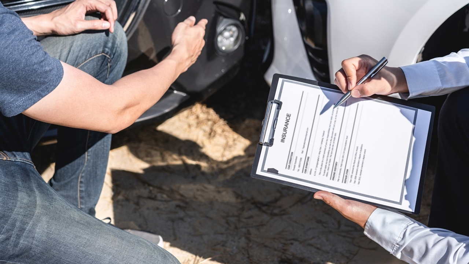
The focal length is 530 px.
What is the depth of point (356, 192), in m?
0.973
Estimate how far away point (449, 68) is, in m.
1.010
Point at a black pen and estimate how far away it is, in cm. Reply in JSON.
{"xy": [364, 79], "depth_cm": 96.3}
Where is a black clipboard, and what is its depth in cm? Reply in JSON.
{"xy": [272, 129], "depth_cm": 97.9}
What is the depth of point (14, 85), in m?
0.830
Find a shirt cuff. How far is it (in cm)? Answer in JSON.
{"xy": [386, 228], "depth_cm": 97.0}
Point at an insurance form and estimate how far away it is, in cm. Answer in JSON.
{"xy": [346, 144], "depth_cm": 97.8}
